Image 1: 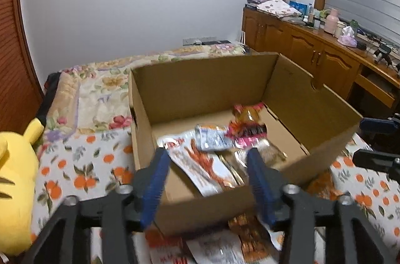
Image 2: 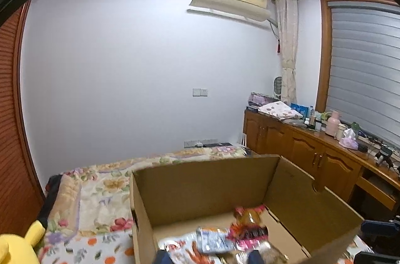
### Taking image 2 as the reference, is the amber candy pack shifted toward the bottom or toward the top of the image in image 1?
toward the top

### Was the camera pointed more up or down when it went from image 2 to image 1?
down

